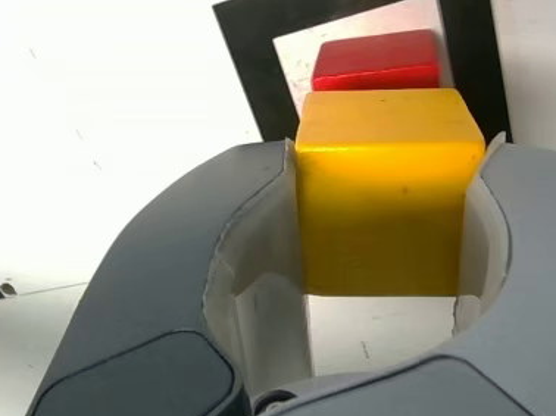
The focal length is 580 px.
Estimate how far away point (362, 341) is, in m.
0.29
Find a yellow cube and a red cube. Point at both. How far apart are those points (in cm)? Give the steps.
Yellow cube: pixel (387, 159), depth ~ 11.2 cm
Red cube: pixel (391, 61), depth ~ 17.8 cm
Difference in the image plane ~ 3.7 cm
Depth difference = 17.8 - 11.2 = 6.6 cm
Straight-line distance = sqrt(difference in the image plane**2 + depth difference**2) = sqrt(3.7**2 + 6.6**2) = 7.6 cm
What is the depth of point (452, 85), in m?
0.22
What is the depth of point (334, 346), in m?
0.30
